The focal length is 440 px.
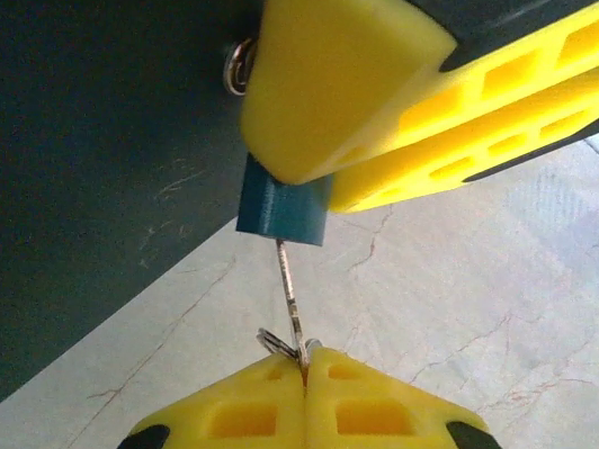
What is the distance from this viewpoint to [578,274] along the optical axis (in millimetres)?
300

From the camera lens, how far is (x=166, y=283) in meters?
0.147

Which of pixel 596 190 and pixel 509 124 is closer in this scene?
pixel 509 124

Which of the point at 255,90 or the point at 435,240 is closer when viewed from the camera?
the point at 255,90

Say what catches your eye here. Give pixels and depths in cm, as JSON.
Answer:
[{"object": "small blue padlock", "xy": [282, 213], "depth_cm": 8.1}]

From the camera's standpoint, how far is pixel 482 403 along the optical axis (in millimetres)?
185

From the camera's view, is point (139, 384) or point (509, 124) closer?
point (509, 124)

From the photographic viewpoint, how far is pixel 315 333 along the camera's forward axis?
164 mm

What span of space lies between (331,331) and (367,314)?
0.070 feet

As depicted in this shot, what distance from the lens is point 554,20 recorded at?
2.01 inches

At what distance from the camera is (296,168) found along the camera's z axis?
7.5 cm

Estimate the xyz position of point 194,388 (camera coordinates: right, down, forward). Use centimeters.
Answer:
(-3.1, 4.8, 13.1)

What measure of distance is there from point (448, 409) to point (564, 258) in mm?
286

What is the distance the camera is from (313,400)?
0.070m

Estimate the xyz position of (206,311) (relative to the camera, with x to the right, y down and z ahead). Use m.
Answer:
(-0.031, 0.029, 0.148)

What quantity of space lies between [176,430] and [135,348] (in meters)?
0.073

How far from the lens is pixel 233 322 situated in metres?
0.150

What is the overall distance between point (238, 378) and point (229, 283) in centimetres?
8.1
